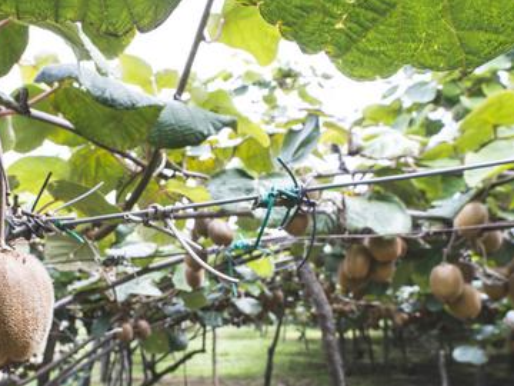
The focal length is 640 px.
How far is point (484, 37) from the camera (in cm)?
22.6
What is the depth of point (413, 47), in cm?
23.5
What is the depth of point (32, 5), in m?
0.246
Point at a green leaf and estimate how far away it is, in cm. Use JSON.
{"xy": [102, 106], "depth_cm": 42.3}
